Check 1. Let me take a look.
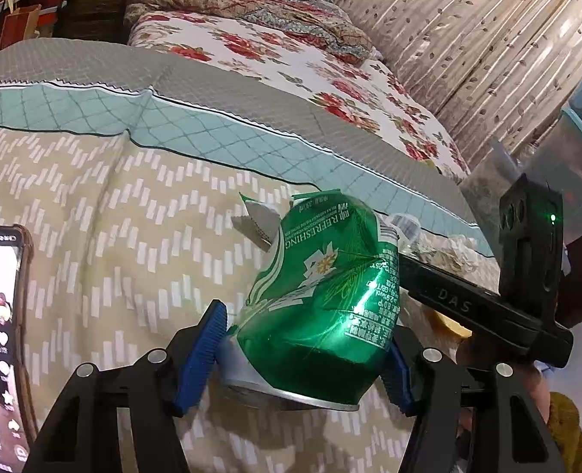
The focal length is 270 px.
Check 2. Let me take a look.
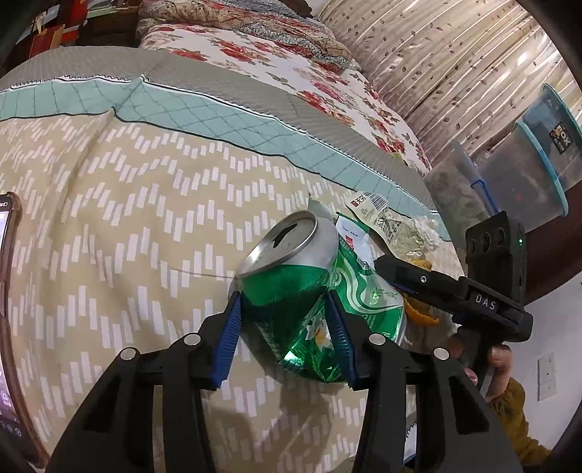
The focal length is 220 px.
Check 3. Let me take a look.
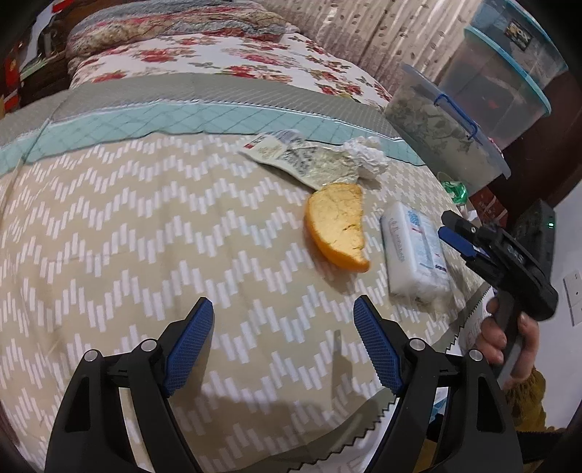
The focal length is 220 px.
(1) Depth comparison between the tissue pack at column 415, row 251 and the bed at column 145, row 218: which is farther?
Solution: the tissue pack
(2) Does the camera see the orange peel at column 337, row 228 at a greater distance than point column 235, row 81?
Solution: no
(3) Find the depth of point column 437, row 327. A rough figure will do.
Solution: approximately 19 centimeters
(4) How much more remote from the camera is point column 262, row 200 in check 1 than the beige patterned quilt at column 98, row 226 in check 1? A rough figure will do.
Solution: approximately 8 centimeters
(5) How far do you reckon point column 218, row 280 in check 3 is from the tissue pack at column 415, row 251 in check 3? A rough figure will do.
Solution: approximately 16 centimeters
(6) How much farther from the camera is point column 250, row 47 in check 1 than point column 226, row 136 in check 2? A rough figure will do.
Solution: 52 centimeters
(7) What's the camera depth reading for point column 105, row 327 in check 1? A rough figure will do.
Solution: approximately 11 centimeters
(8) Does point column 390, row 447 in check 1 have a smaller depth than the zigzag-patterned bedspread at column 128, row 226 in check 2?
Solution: no
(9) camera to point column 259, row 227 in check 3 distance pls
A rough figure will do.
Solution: approximately 17 centimeters
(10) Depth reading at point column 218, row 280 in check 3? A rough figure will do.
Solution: approximately 14 centimeters
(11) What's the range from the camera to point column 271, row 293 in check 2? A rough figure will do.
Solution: approximately 11 centimeters
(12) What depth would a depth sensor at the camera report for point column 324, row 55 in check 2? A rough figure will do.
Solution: approximately 102 centimeters
